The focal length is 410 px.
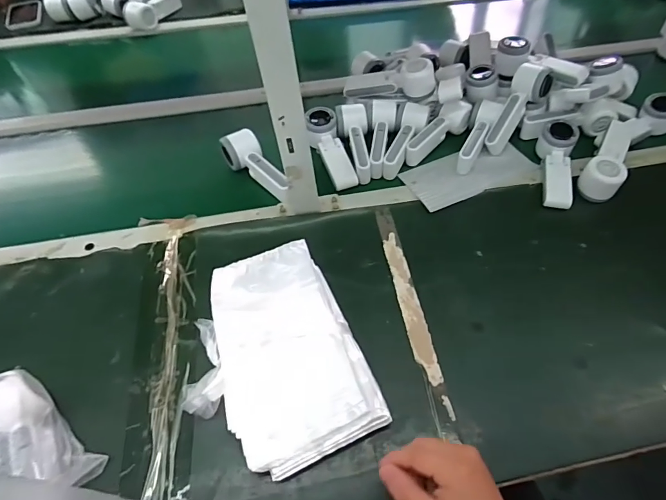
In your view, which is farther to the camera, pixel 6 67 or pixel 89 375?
pixel 6 67

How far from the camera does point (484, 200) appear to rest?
636 millimetres

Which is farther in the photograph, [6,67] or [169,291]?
[6,67]

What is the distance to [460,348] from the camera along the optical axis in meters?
0.498

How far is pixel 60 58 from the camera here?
55.60 inches

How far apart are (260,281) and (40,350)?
0.294 meters

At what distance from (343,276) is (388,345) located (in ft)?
0.385

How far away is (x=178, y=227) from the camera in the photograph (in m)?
0.659

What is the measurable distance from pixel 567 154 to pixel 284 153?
0.467m

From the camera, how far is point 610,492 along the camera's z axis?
3.383ft

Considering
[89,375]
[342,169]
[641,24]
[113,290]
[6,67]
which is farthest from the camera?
[6,67]

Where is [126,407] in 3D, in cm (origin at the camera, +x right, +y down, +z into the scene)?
(-23.9, 18.4, 50.5)

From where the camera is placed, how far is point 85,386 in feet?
1.731

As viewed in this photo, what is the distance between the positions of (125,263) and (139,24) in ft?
2.302

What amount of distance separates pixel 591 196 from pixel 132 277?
0.698 m

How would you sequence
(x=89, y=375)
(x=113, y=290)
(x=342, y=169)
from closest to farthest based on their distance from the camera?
(x=89, y=375) → (x=113, y=290) → (x=342, y=169)

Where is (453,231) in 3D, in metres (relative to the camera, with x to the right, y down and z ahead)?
(0.186, -0.028, 0.613)

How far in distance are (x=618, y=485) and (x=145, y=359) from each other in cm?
119.6

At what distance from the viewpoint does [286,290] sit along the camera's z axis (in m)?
0.526

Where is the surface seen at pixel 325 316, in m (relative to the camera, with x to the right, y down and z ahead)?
(-0.007, 0.080, 0.503)

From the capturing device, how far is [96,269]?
62.5 centimetres

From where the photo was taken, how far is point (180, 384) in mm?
509

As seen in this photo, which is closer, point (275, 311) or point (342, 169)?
point (275, 311)
